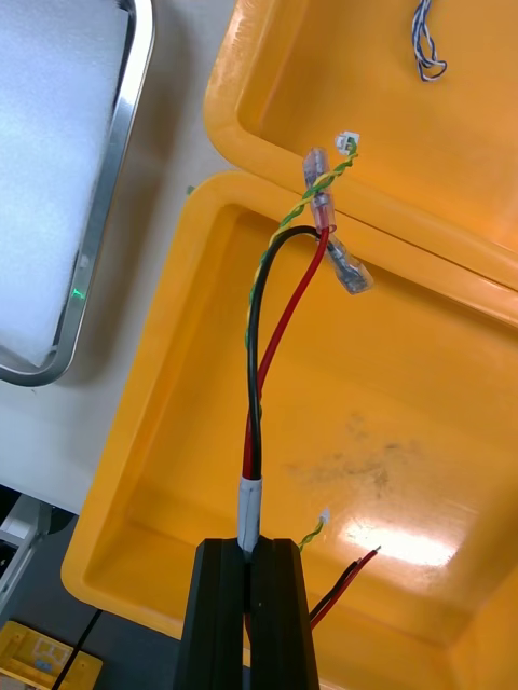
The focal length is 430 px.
The surface at x=450, y=553 appears at a camera distance of 0.330 meters.
Ranking the surface at x=396, y=342 and the surface at x=433, y=675 by depth, the farther comes out as the surface at x=433, y=675.
The range from the camera to the surface at x=144, y=501 is 0.341 meters.
The camera is separated from the surface at x=386, y=121 by 0.239 meters.
The surface at x=433, y=675 lies at a distance from the surface at x=396, y=342 of about 0.280 meters.
The camera sees the surface at x=479, y=153 at a depth of 0.240 meters.
From the look of it, the surface at x=380, y=53 is 0.229 meters from the camera.
The distance of the surface at x=479, y=153 from the surface at x=144, y=501 is about 0.335 meters.
